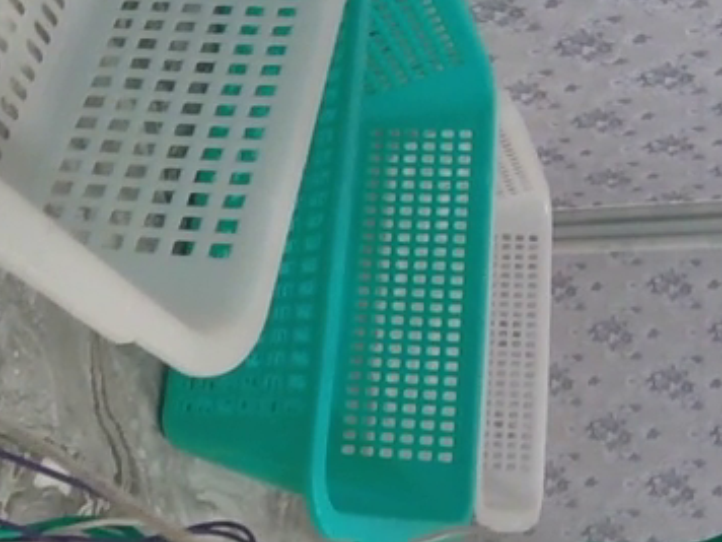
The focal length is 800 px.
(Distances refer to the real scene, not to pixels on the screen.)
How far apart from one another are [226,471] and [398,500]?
0.128 metres

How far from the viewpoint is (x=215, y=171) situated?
303 millimetres

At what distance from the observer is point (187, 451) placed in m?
0.384

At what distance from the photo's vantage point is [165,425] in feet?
1.260

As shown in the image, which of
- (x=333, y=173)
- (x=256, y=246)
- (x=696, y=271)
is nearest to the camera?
(x=256, y=246)

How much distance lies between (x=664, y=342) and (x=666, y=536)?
214 millimetres

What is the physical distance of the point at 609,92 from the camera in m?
0.751

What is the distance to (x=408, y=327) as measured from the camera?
57.5 cm

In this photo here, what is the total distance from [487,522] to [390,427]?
0.365ft

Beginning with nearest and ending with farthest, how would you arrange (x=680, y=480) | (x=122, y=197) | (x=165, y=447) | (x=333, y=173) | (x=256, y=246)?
(x=256, y=246), (x=122, y=197), (x=333, y=173), (x=165, y=447), (x=680, y=480)

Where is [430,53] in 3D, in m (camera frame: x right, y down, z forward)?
(0.050, -0.155, 0.579)

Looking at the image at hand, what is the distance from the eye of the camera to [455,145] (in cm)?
61.2

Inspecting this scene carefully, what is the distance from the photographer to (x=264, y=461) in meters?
0.345

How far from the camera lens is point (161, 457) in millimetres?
391

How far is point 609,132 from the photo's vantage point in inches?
31.86

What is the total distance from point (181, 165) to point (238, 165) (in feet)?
0.074

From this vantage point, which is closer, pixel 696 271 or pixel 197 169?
pixel 197 169

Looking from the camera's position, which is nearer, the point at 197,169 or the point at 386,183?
the point at 197,169

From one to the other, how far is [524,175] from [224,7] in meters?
0.510

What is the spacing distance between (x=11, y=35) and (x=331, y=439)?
347 millimetres

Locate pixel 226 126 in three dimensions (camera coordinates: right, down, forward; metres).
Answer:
(-0.052, -0.056, 0.312)

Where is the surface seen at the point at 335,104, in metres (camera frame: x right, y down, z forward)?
(-0.012, -0.075, 0.365)
